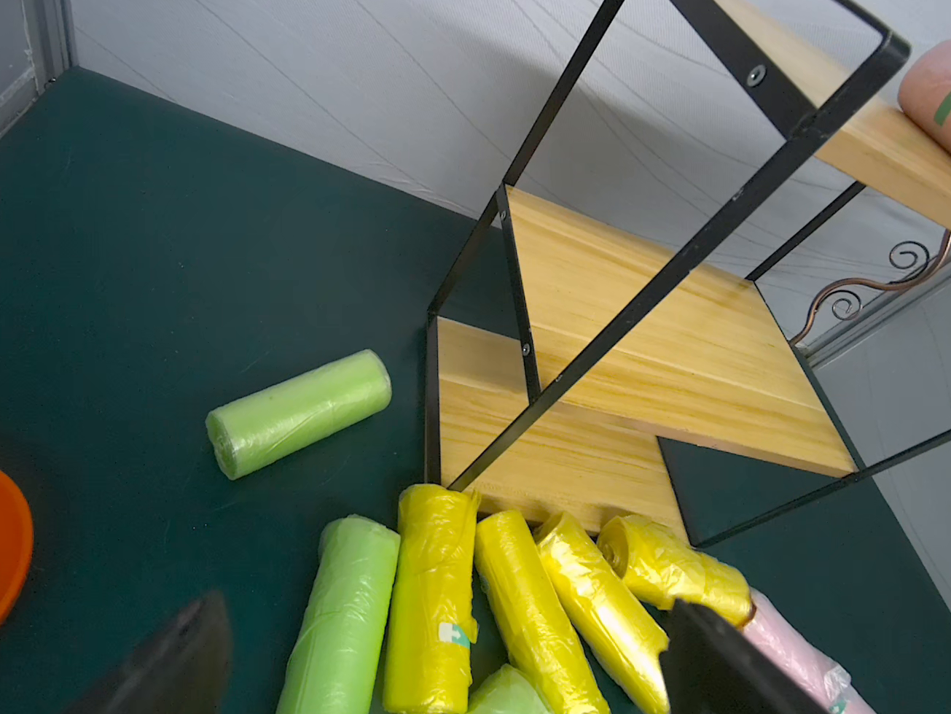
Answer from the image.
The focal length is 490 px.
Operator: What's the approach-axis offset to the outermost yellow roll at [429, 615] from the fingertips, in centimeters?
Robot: Around 15 centimeters
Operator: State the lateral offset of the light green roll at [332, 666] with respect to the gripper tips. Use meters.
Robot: Left: 0.07 meters
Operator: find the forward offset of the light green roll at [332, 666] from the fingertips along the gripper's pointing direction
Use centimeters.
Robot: Around 11 centimeters
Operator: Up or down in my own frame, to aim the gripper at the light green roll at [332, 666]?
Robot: Down
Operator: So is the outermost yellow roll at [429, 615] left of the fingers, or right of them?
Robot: Left
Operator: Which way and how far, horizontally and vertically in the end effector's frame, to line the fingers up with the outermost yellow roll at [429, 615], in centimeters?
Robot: Left: 1 centimeter, down: 19 centimeters
